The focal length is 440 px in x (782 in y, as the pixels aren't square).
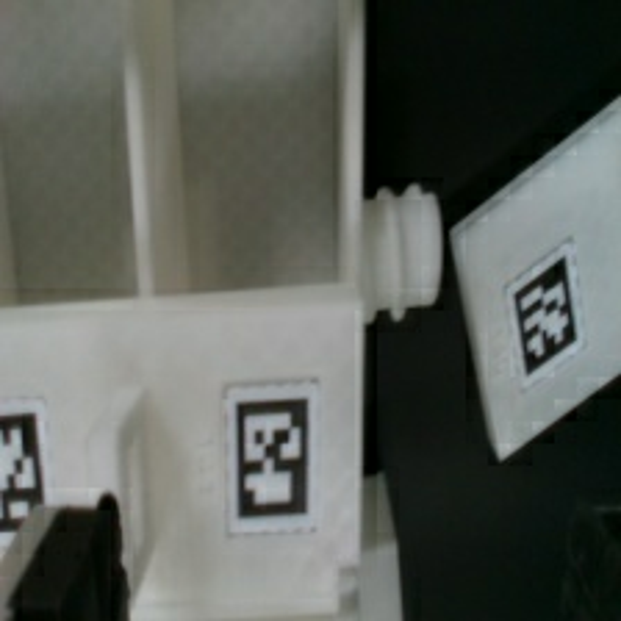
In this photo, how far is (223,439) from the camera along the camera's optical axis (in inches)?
4.71

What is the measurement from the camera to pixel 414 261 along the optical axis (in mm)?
132

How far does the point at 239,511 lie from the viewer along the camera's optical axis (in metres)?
0.123

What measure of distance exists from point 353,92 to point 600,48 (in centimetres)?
10.9

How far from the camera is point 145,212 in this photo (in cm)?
12.4

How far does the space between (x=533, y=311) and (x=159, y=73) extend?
0.465ft

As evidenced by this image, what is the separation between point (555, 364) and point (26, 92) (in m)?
0.207

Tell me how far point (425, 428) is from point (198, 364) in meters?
0.105

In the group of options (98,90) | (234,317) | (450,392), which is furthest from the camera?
(450,392)

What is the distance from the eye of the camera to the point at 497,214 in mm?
163

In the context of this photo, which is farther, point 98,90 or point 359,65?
point 98,90

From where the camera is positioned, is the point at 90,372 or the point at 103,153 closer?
the point at 90,372

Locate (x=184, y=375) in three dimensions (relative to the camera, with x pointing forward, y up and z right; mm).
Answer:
(117, -11, -35)

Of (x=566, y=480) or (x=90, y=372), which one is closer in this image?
(x=90, y=372)

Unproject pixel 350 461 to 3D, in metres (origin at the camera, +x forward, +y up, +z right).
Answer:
(0.121, -0.024, 0.010)

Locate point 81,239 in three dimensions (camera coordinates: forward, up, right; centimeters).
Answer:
(16.8, 1.4, -8.9)

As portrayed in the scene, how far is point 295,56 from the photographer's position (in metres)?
0.161

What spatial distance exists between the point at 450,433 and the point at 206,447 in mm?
109

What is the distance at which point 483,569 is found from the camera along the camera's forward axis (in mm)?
196

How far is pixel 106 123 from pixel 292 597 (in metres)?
0.116

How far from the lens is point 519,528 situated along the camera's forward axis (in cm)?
19.3

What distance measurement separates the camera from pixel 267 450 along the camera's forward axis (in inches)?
4.74

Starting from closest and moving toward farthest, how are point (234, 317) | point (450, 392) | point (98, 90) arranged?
1. point (234, 317)
2. point (98, 90)
3. point (450, 392)
